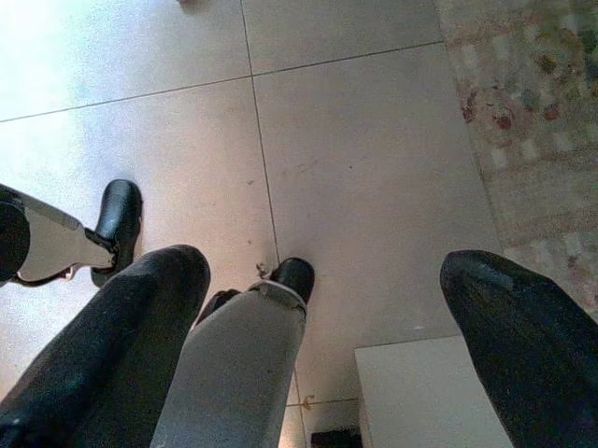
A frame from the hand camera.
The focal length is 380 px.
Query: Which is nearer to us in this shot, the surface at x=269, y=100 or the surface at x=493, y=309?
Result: The surface at x=493, y=309, it seems.
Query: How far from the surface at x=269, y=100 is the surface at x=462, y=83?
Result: Roughly 0.321m.
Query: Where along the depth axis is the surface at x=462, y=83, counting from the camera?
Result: Looks like 0.623m.
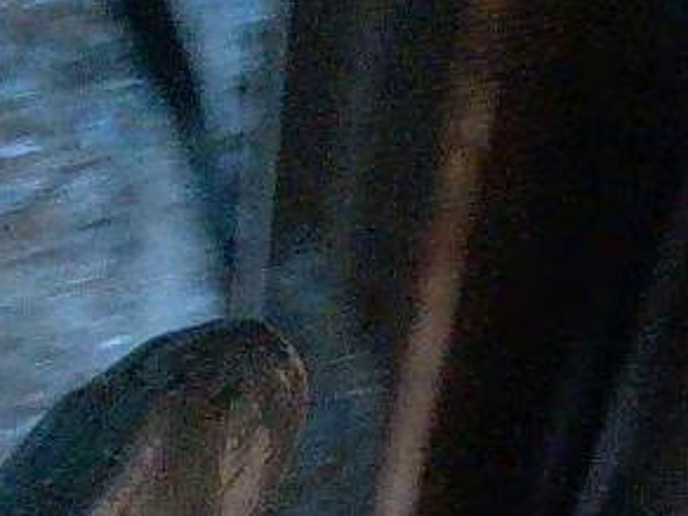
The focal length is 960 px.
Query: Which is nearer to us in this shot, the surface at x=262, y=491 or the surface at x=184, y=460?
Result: The surface at x=184, y=460, it seems.
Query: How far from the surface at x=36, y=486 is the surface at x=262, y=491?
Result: Roughly 0.032m.
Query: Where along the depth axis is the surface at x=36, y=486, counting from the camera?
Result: Looks like 0.069m.
